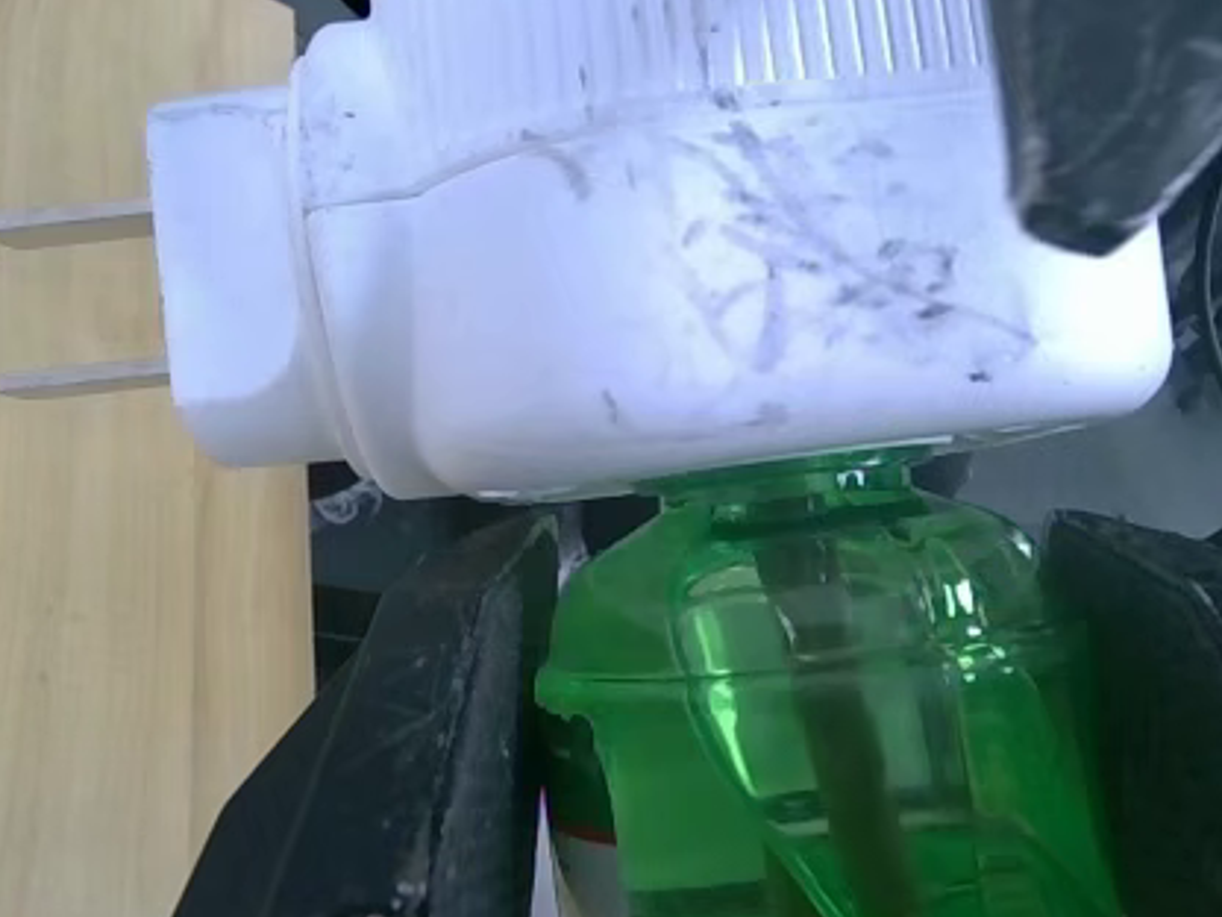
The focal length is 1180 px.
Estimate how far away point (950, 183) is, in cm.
7.3
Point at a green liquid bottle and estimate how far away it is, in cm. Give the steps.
Position in the image: (826, 818)
Endpoints: (554, 809), (1083, 729)
Apparent size = sqrt((1083 - 554)^2 + (809 - 729)^2) = 535 px
True size: about 3.7 cm
Depth = focal length * true size / apparent size = 1180 * 3.7 / 535 = 8.2 cm
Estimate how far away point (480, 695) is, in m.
0.071
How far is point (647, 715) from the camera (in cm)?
7.5
